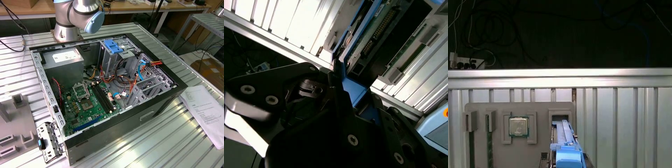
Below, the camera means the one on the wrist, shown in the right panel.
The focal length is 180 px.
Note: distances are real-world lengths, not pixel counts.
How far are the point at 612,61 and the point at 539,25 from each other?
545mm

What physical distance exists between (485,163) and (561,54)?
36.99 inches

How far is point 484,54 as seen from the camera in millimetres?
1166

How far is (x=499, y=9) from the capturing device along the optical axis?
1176 mm

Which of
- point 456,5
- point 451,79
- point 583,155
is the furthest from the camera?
point 456,5

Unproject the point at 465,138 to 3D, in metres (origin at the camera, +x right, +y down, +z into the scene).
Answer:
(-0.178, 0.102, 0.323)

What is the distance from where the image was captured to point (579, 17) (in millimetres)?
1194

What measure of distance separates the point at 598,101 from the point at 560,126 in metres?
0.15

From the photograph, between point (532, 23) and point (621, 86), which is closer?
point (621, 86)

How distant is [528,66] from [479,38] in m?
0.37

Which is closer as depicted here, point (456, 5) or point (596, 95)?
point (596, 95)

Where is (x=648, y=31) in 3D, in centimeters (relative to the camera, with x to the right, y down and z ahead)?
(59.5, -35.2, 121.3)

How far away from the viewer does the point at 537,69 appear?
34.2 cm

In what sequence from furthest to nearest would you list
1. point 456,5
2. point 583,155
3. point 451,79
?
point 456,5, point 451,79, point 583,155

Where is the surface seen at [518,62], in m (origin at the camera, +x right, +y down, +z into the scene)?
(-0.271, -0.141, 1.173)

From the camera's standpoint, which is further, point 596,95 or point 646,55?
point 646,55

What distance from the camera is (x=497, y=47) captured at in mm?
1170

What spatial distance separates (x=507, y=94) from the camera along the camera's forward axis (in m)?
0.34

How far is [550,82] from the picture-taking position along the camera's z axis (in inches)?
13.47

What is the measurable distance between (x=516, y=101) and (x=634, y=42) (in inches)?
43.10

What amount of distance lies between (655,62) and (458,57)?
131.3 centimetres

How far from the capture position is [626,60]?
1207mm

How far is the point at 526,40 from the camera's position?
3.864 feet
